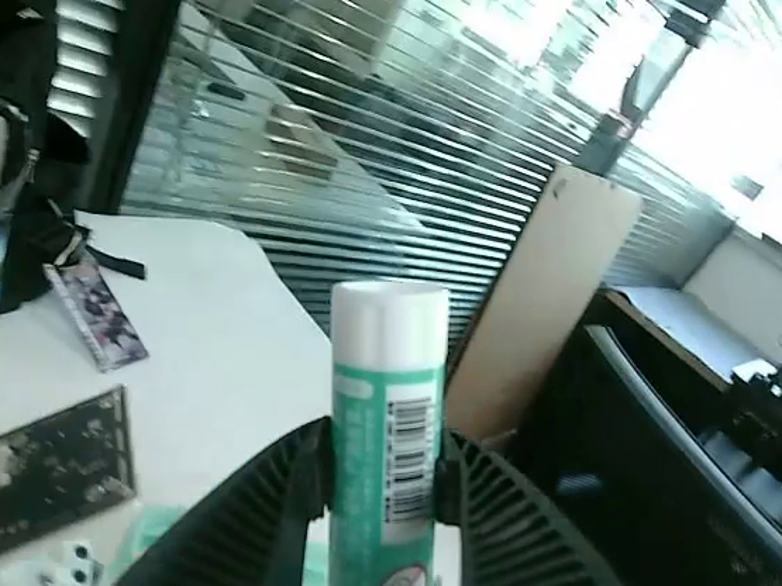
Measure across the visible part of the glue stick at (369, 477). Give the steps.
Actual span ≈ 2.0 cm
Opposite edges: (333, 477), (435, 479)
Apparent span = √((435 - 333)² + (479 - 477)²) = 102 px
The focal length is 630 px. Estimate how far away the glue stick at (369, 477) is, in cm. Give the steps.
Depth = focal length × actual span / apparent span = 630 × 2.0 / 102 = 12.4 cm
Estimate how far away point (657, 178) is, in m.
1.431
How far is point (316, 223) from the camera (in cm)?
91.7
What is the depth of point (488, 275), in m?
1.281
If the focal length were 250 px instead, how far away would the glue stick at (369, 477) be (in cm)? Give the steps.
Depth = focal length × actual span / apparent span = 250 × 2.0 / 102 = 4.9 cm
